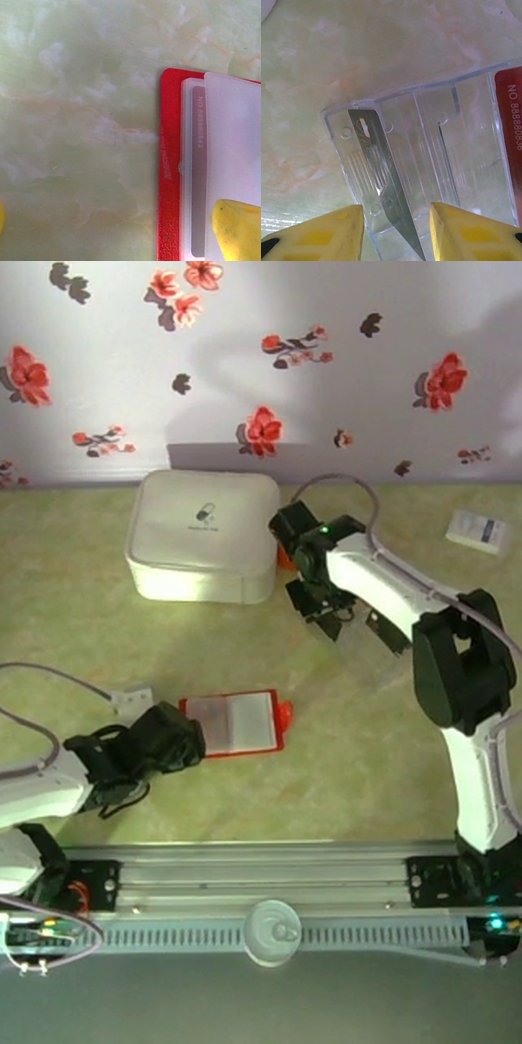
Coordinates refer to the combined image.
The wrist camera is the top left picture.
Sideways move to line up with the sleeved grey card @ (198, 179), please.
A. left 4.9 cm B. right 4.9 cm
B
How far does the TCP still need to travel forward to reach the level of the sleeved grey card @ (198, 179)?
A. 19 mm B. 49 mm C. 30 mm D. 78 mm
A
